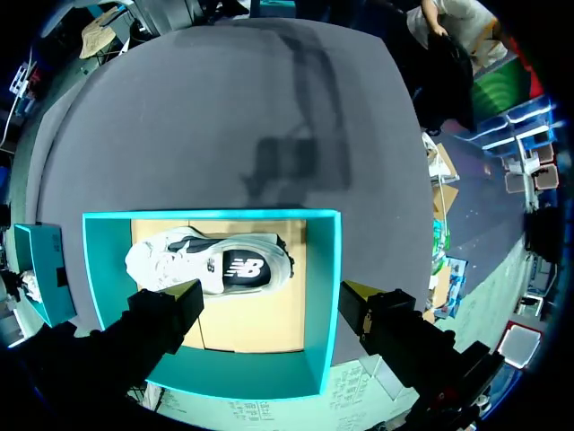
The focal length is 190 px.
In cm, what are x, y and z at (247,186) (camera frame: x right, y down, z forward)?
(-5.7, -5.1, 33.3)

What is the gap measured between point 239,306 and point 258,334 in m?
0.073

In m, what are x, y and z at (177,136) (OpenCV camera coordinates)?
(-0.209, -0.158, 0.322)

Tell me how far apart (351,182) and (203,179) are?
28.1cm

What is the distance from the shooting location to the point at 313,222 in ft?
0.991

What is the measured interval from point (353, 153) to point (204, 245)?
0.320 metres

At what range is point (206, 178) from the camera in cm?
32.7

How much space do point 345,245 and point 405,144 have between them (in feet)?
0.966

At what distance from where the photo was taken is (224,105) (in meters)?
0.331

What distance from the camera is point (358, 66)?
361 millimetres

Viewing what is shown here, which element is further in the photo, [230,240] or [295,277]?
[295,277]

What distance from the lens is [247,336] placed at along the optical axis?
1.050 ft

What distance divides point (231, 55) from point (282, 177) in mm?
349

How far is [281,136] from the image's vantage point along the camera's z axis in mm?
340

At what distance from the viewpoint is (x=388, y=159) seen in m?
0.359

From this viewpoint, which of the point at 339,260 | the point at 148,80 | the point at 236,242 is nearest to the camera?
the point at 339,260

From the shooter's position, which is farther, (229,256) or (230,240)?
(229,256)

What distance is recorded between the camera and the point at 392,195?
0.358m

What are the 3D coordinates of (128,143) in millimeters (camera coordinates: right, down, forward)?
(-348, -165, 311)

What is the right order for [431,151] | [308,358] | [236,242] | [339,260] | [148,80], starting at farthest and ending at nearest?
[431,151], [148,80], [308,358], [236,242], [339,260]

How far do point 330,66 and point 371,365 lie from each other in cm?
77.3

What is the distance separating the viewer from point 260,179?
335mm

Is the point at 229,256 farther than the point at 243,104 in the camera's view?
No
